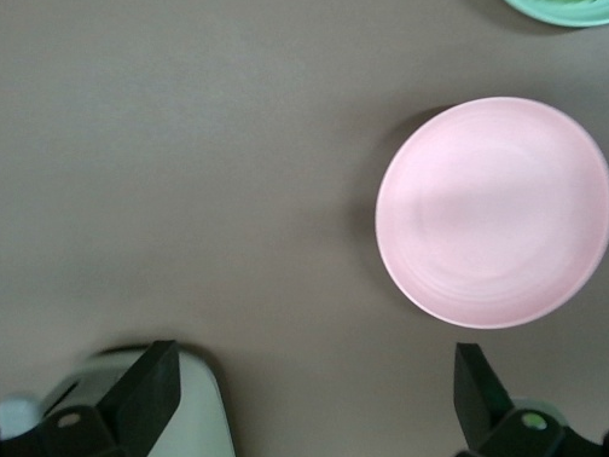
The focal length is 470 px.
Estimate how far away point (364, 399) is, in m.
0.45
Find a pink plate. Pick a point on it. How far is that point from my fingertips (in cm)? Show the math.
Where the fingertips would meet: pixel (316, 371), depth ≈ 16.4 cm
Pink plate: pixel (496, 197), depth ≈ 40.9 cm
Ahead = object depth - fingertip depth = 40.9 - 16.4 = 24.5 cm
Right of the fingertips ≈ 14.2 cm
Down from the fingertips ≈ -5.9 cm
Straight-line distance = sqrt(ahead^2 + right^2 + down^2) = sqrt(24.5^2 + 14.2^2 + (-5.9)^2) = 28.9 cm
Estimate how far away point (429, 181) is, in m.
0.40
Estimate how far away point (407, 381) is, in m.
0.45
